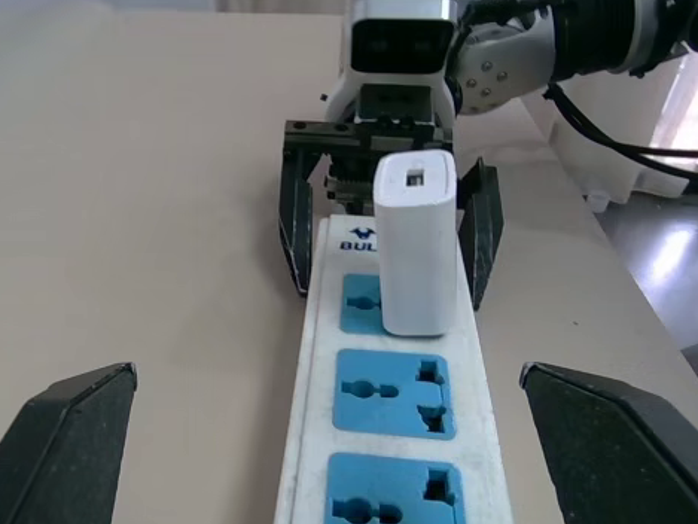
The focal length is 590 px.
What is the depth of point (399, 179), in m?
0.17
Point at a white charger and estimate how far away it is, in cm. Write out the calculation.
Position in the image: (415, 182)
Opposite edges: (415, 152), (415, 335)
Size in pixels = 335 − 152 = 183 px
True size ≈ 5.7 cm
Distance from the camera = focal length × true size / size in pixels = 590 × 5.7 / 183 = 18.4 cm
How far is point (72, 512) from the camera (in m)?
0.07
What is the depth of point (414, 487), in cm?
14.7
